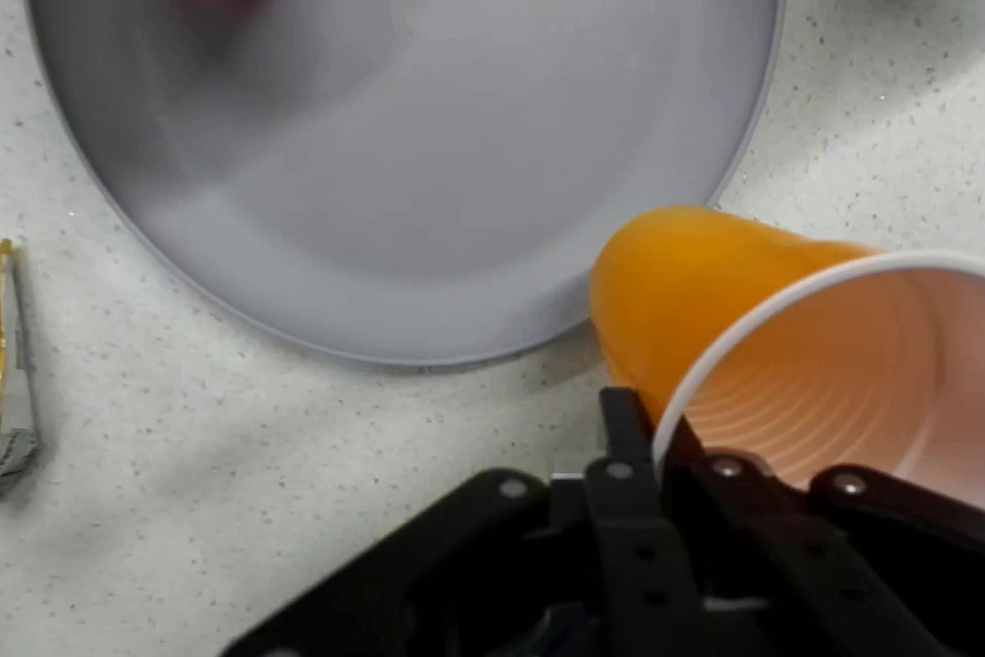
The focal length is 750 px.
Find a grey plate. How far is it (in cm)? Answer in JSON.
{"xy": [377, 161], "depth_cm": 28.6}
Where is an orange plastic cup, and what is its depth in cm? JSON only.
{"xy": [834, 352], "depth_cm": 19.9}
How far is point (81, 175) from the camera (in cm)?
28.9
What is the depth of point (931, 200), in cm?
29.9
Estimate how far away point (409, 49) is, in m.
0.276
